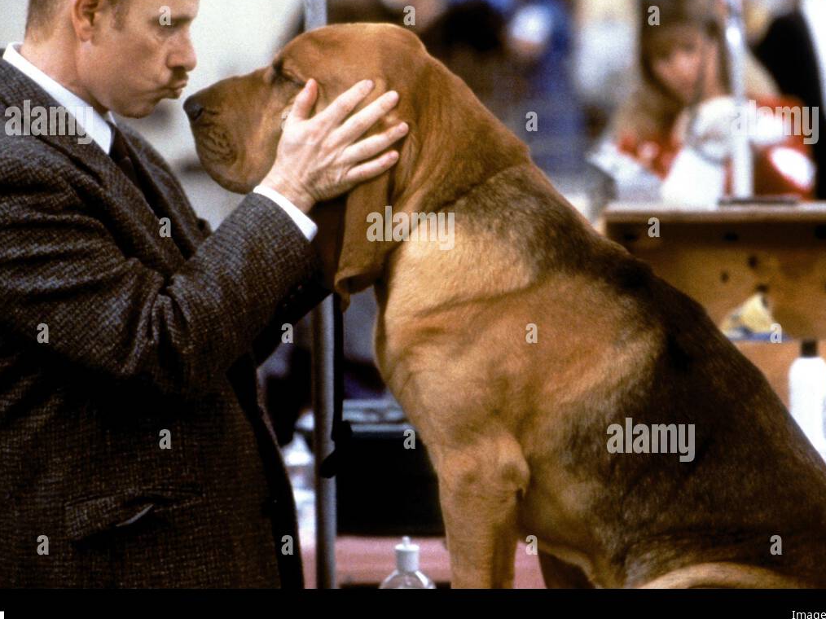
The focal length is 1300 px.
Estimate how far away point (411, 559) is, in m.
2.47
